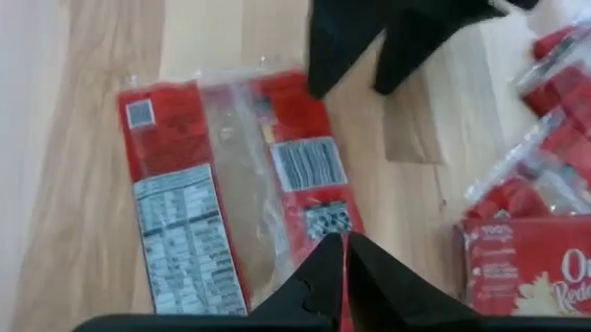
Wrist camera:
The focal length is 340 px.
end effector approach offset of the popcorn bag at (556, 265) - 0.06 meters
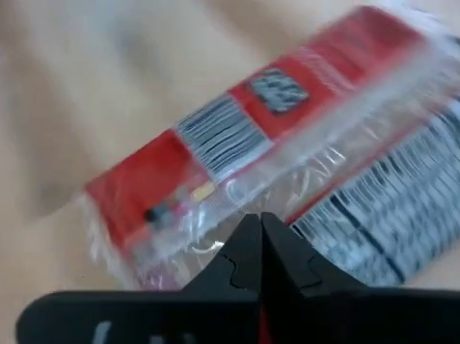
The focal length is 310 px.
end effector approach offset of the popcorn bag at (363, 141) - 0.02 meters
